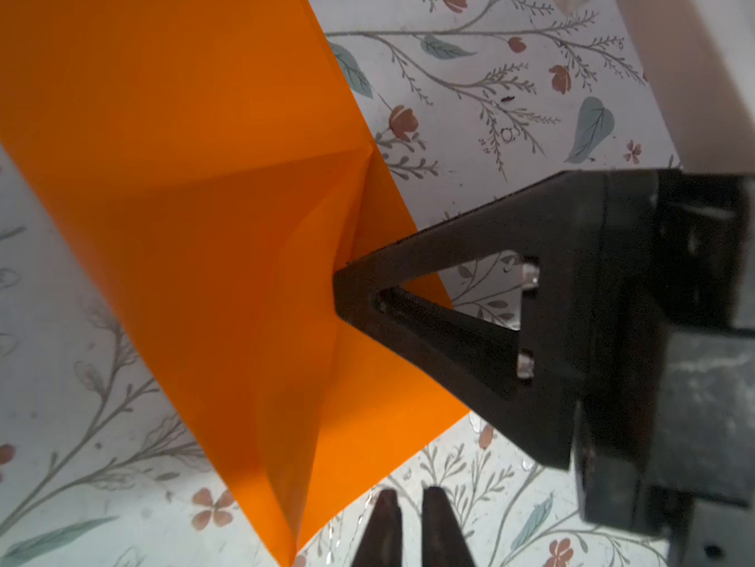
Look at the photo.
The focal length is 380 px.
The approach depth from the fingertips to the thin bright orange paper sheet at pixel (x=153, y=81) is about 0.070 metres.
The arm's lateral step to align the jaws with the thin bright orange paper sheet is 0.078 metres to the left.
Going by the hand-eye camera, the hand must shift toward the thin bright orange paper sheet up.
